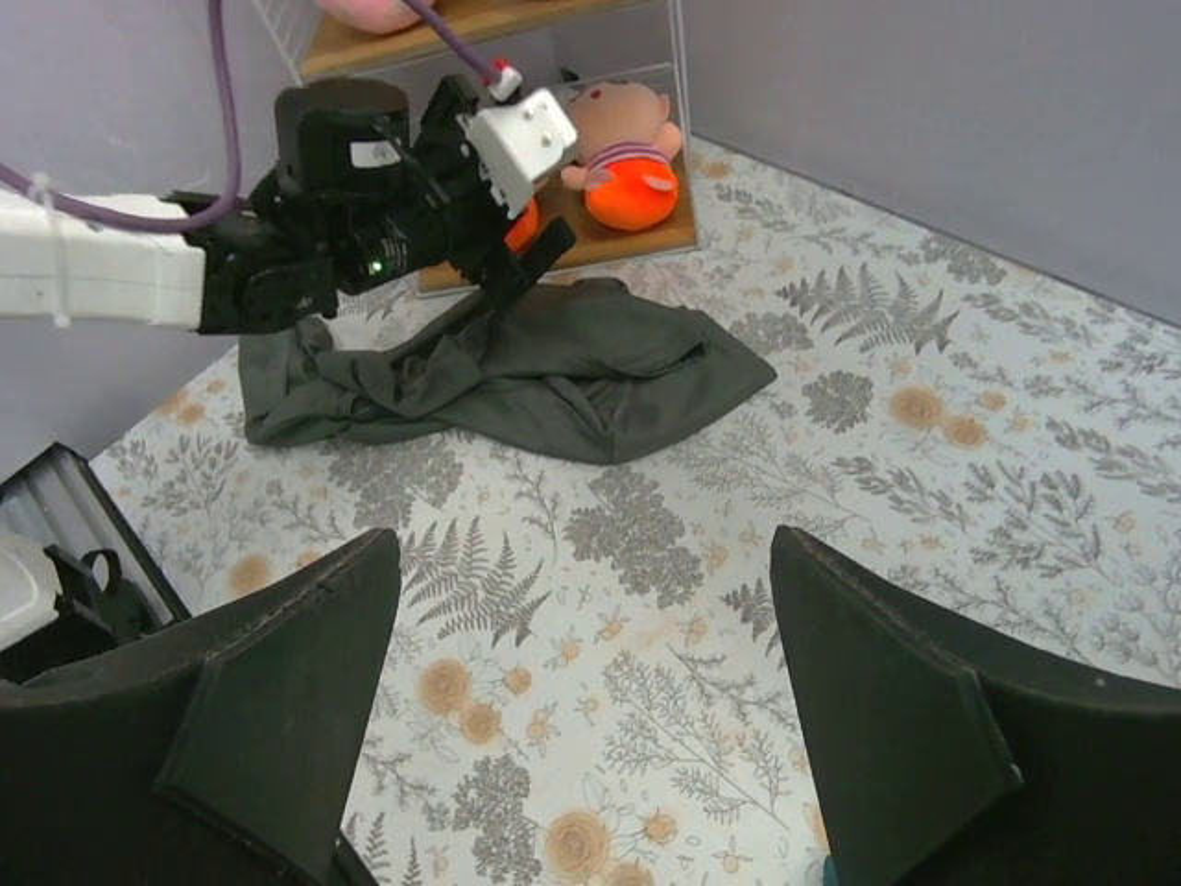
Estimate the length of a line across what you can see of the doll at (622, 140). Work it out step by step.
Real size ≈ 14.5 cm
Endpoints: (616, 229), (627, 83)
Apparent size = sqrt((627 - 616)^2 + (229 - 83)^2) = 146 px
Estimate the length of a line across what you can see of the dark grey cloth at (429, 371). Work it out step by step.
Real size ≈ 52.4 cm
Endpoints: (240, 371), (772, 371)
Apparent size = 772 - 240 = 532 px
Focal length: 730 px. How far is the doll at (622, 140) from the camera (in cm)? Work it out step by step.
Depth = focal length * real size / apparent size = 730 * 14.5 / 146 = 72.5 cm
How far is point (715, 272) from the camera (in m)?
0.698
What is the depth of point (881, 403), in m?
0.588
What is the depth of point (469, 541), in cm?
59.6
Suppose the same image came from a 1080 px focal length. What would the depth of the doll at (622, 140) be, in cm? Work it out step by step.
Depth = focal length * real size / apparent size = 1080 * 14.5 / 146 = 107.3 cm
